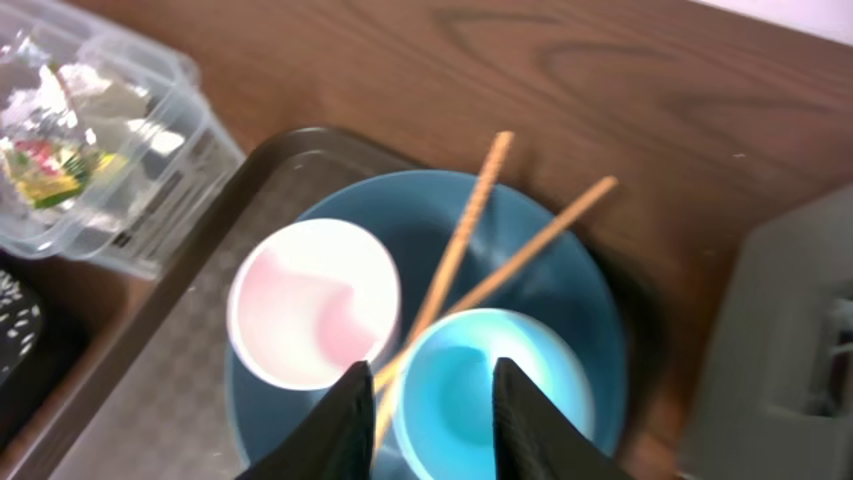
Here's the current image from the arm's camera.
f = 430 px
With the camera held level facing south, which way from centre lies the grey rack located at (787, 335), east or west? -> west
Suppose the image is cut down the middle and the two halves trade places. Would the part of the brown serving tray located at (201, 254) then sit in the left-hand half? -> no
